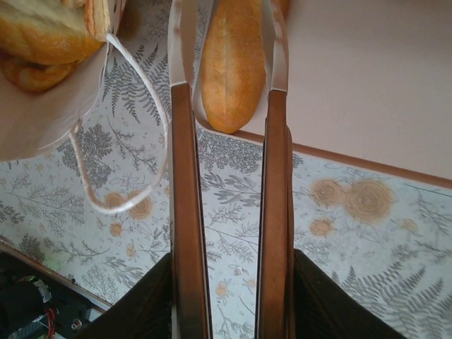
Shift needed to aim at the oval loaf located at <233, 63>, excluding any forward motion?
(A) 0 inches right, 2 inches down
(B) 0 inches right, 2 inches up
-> B
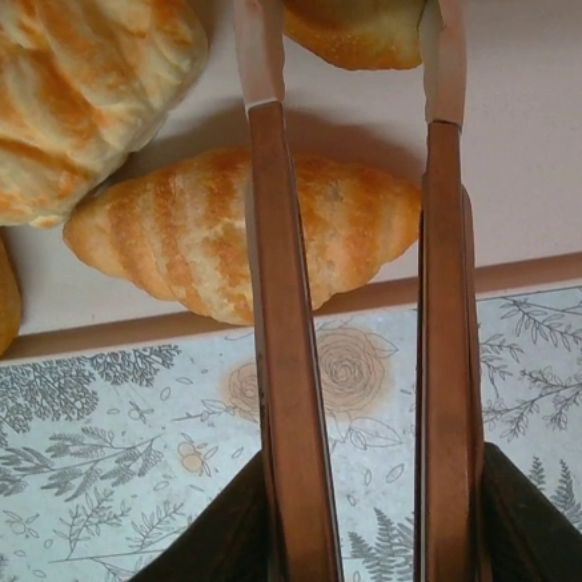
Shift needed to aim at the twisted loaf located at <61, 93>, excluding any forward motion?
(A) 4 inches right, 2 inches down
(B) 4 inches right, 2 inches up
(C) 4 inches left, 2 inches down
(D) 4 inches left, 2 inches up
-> D
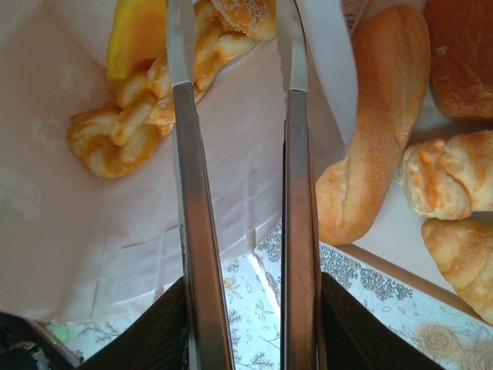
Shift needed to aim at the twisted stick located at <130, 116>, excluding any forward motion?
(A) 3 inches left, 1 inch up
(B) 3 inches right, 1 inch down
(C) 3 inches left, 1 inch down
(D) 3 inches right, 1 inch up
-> A
